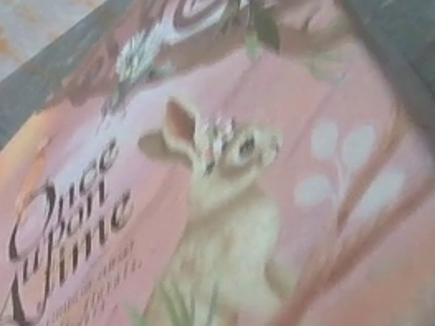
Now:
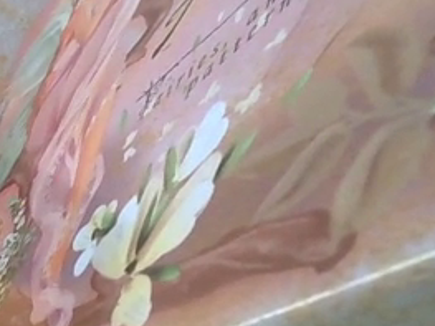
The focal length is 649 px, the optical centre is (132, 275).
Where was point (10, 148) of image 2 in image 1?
out of view
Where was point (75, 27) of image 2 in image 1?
out of view
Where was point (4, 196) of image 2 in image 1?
out of view
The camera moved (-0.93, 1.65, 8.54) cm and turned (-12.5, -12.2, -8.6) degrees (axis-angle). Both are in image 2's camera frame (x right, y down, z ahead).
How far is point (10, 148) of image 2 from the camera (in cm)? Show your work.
In image 1: out of view, so can't triangulate
Depth by eye ≈ 16.8 cm
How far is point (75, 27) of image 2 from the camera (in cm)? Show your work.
In image 1: out of view, so can't triangulate
Depth by eye ≈ 17.4 cm
